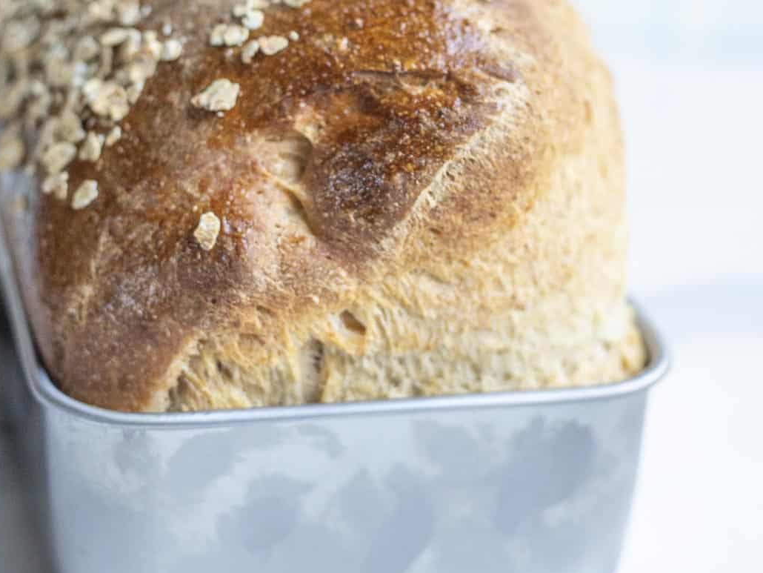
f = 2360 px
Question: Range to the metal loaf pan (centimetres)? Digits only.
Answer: 45.5

